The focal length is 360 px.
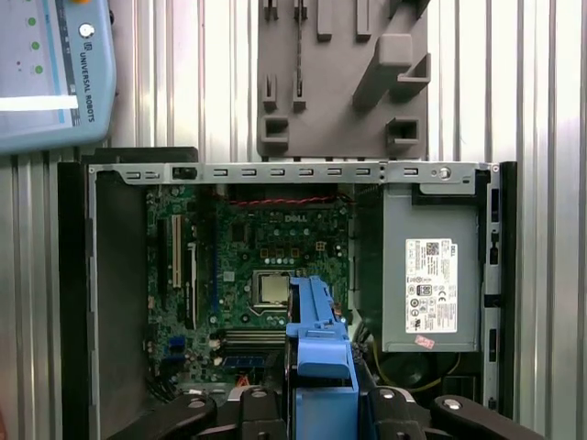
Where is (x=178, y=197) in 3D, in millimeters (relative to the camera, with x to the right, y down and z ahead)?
(-139, -32, 437)

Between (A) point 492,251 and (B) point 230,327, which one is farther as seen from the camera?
(B) point 230,327

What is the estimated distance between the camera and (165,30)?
17.64 inches

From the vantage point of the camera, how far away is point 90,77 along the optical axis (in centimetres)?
41.0

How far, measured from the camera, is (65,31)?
1.348 feet

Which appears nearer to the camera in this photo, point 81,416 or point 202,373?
point 81,416

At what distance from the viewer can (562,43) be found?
0.45 m

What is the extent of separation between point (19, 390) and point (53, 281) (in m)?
0.15

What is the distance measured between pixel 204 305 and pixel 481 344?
0.885 feet

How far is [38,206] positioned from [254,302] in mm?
300

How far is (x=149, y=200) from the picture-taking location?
0.44 m

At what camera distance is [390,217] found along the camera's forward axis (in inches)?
11.64

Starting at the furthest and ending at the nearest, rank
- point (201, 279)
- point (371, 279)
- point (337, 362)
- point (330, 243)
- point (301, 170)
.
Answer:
point (330, 243) → point (201, 279) → point (371, 279) → point (301, 170) → point (337, 362)

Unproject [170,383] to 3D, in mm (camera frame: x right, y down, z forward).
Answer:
(-147, 190, 428)

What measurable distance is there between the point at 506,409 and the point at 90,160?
39.1cm

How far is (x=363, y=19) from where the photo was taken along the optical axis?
0.43 metres

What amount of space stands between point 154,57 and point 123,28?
0.175 ft

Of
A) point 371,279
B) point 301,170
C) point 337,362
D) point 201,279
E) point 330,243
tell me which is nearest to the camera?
point 337,362

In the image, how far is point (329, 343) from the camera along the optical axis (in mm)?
131

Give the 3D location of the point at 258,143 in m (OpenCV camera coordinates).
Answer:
(-0.043, -0.099, 0.444)

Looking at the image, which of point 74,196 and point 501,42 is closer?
point 74,196

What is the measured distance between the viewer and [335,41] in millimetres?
437

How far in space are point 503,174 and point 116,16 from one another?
0.47 meters
